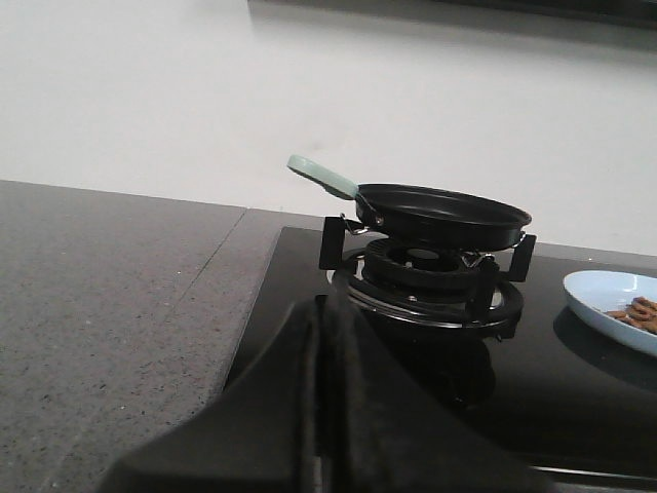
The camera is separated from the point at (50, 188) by 73 cm.
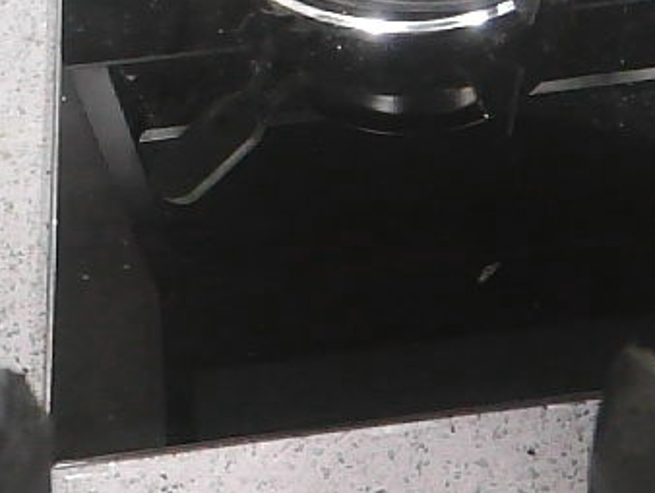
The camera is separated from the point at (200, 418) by 30 cm.
